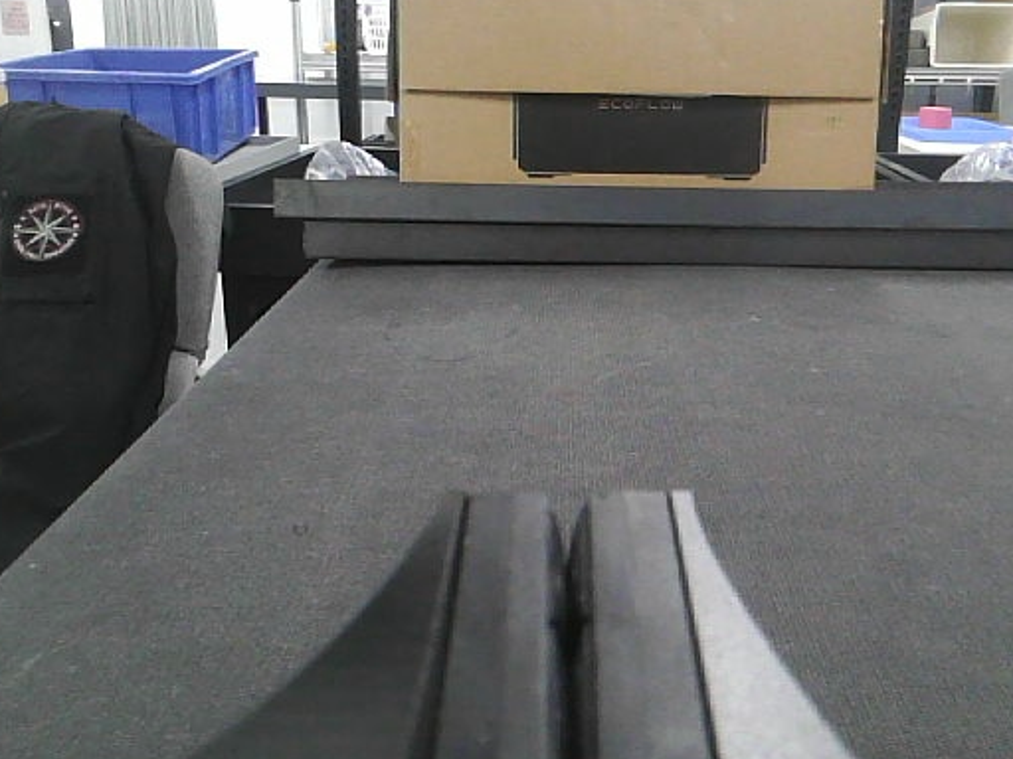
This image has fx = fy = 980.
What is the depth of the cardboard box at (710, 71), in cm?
93.7
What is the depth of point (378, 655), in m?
0.082
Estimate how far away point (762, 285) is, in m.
0.875
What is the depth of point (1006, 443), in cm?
56.7
